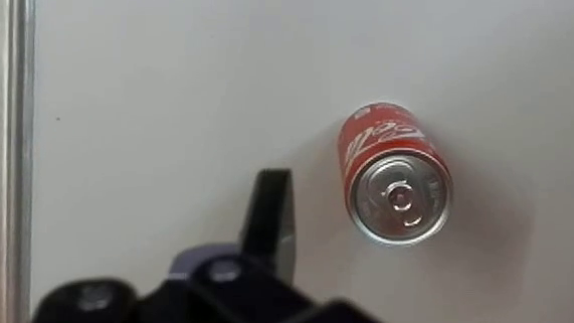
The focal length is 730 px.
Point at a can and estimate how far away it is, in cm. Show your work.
Pixel: (397, 181)
Opposite edges: (343, 181), (445, 165)
Apparent span = √((445 − 343)² + (181 − 165)²) = 103 px
Physical span ≈ 5.3 cm
Depth = focal length × physical span ÷ apparent span = 730 × 5.3 ÷ 103 = 37.6 cm
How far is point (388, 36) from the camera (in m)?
0.461
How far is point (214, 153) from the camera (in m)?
0.471
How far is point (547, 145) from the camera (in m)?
0.487
